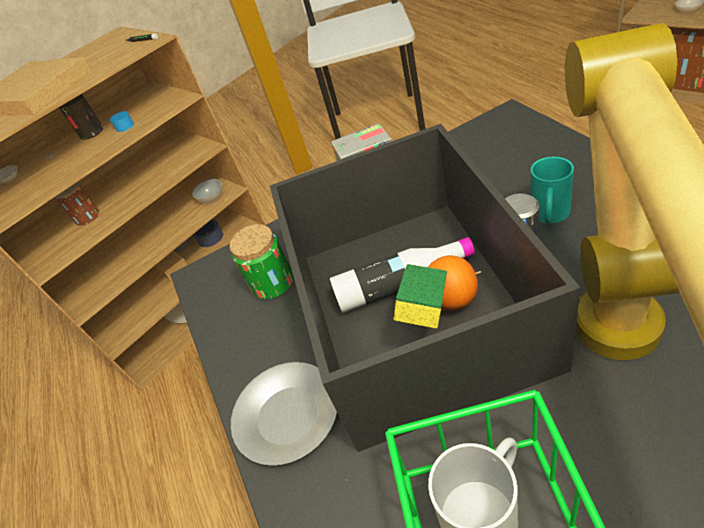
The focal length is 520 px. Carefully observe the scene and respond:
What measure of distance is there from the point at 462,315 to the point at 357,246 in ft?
0.817

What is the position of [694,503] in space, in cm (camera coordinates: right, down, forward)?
(36.3, 25.4, 54.8)

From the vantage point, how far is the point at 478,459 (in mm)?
565

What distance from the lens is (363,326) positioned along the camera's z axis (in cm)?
81.2

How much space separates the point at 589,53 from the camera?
54.3cm

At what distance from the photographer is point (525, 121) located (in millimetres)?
1095

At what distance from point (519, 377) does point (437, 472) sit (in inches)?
7.10

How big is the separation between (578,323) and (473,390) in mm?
177

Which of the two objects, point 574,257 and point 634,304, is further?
point 574,257

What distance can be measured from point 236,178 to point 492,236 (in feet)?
3.881

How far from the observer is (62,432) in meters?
1.670

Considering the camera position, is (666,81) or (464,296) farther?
(464,296)

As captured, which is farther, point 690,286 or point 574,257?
point 574,257

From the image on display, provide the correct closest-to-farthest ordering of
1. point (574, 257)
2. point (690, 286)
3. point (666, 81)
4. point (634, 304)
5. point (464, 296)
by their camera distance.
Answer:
point (690, 286)
point (666, 81)
point (634, 304)
point (464, 296)
point (574, 257)

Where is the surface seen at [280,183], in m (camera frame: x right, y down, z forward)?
(-0.117, -0.131, 0.842)

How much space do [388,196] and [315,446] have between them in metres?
0.442

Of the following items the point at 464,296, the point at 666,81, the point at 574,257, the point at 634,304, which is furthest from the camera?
the point at 574,257

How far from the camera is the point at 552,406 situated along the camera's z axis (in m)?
0.657

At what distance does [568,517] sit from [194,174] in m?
1.677

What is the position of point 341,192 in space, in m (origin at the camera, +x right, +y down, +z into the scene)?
(-0.019, -0.122, 0.878)

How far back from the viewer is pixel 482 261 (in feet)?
2.780

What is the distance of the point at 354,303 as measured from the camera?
0.808 meters

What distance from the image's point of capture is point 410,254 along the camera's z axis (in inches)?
31.98
